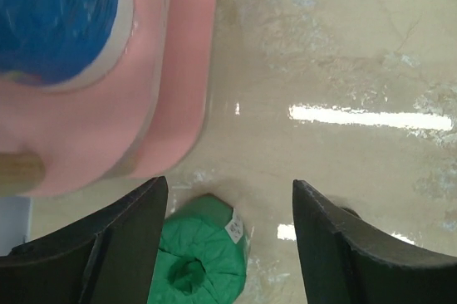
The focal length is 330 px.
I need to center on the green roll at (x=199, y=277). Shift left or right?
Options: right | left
left

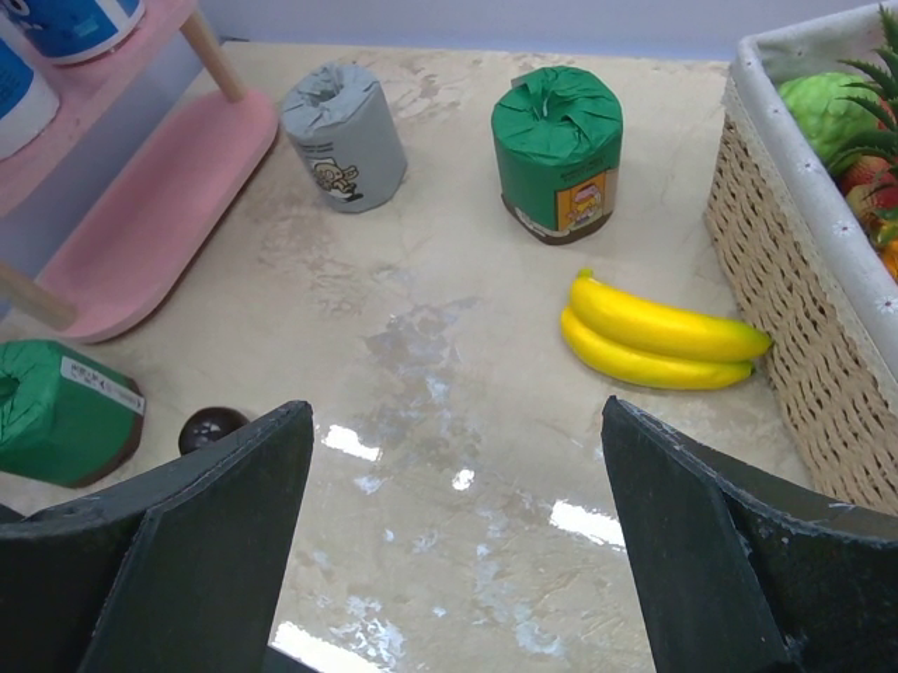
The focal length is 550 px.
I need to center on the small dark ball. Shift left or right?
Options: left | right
left

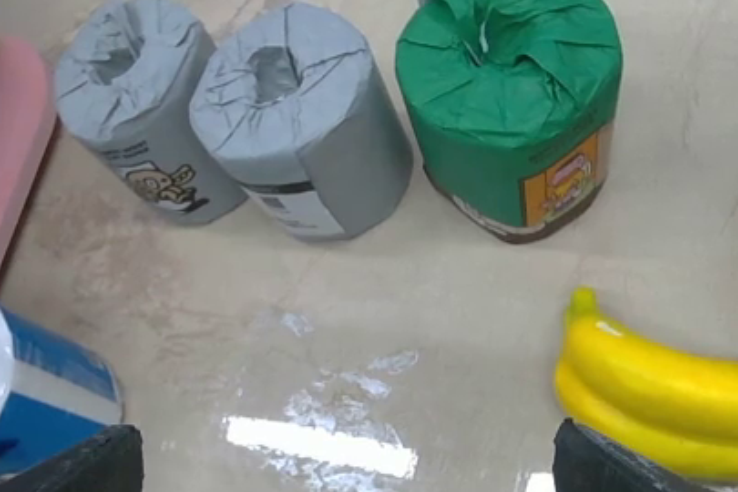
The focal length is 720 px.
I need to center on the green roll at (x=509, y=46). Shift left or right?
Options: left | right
right

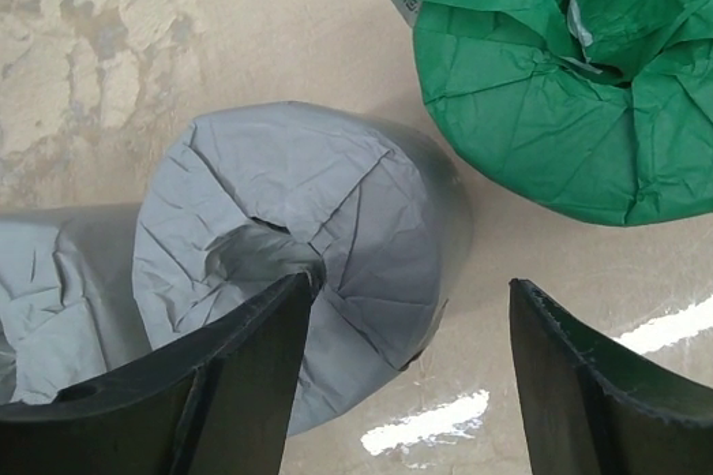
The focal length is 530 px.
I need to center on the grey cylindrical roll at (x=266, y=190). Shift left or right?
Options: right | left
left

